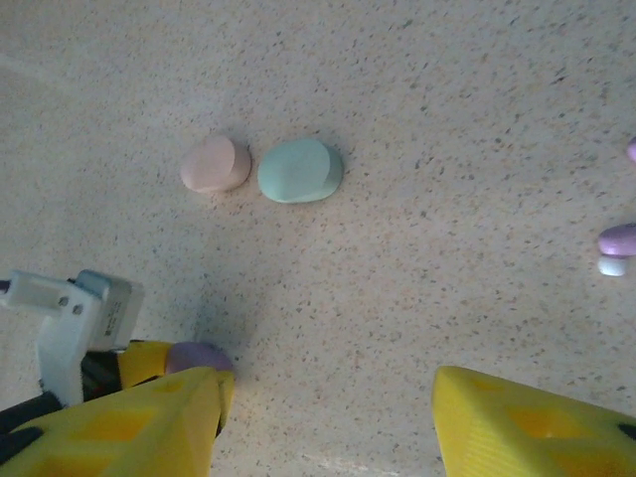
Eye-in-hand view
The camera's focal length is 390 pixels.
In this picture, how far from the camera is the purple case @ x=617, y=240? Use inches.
The purple case @ x=617, y=240 sits about 7.1 inches away.
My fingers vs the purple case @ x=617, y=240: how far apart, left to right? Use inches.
Should be 5.4 inches right.
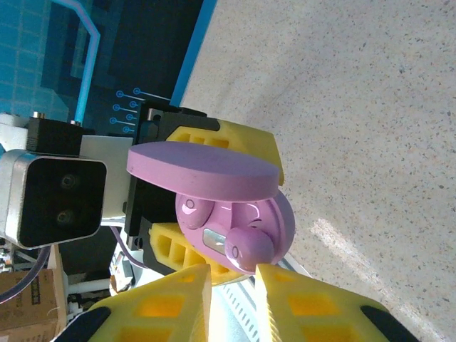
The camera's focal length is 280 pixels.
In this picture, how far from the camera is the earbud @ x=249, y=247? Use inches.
The earbud @ x=249, y=247 sits about 3.9 inches away.
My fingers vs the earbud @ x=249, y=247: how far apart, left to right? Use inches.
Should be 0.2 inches right.
